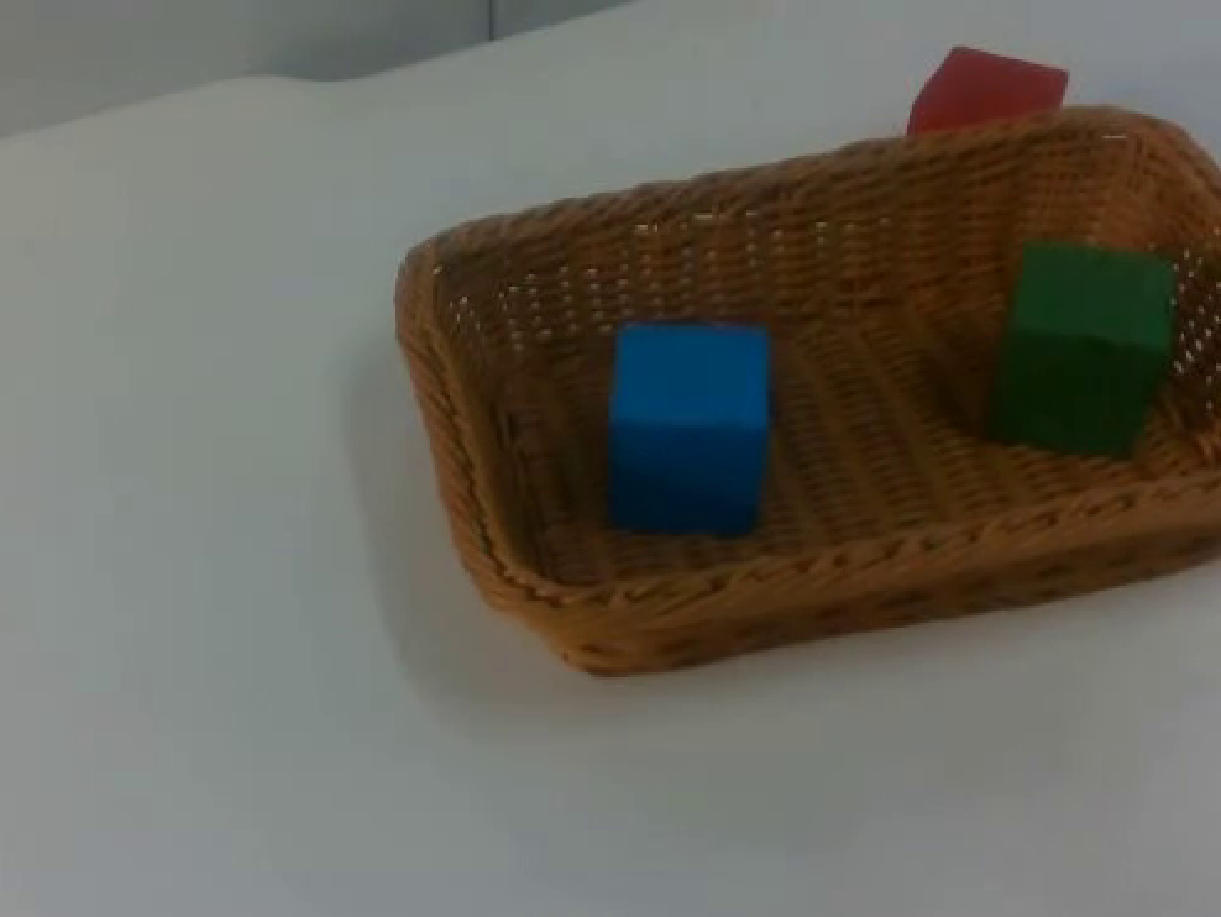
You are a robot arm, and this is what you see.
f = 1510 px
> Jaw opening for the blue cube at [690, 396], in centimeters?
Approximately 5.0 centimetres.
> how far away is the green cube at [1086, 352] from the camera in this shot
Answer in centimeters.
About 49.4 centimetres from the camera.
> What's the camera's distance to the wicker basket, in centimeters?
I'd estimate 57.3 centimetres.
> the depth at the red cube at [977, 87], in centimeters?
Roughly 60.7 centimetres.
